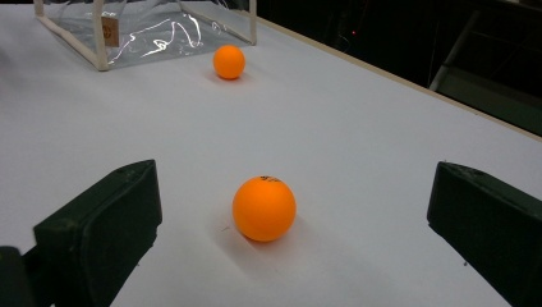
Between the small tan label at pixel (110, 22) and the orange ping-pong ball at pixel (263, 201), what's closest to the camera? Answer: the orange ping-pong ball
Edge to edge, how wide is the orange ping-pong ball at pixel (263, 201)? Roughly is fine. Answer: approx. 38mm
